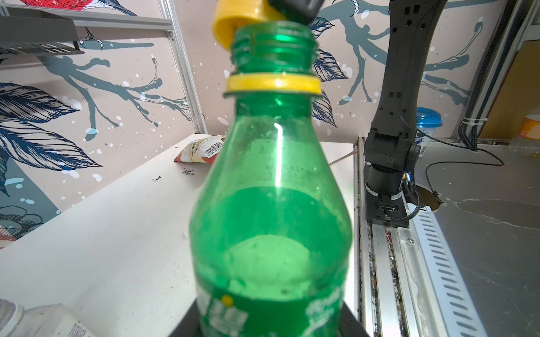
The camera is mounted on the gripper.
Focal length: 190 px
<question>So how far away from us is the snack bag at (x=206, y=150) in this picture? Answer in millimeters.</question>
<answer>Approximately 505 mm</answer>
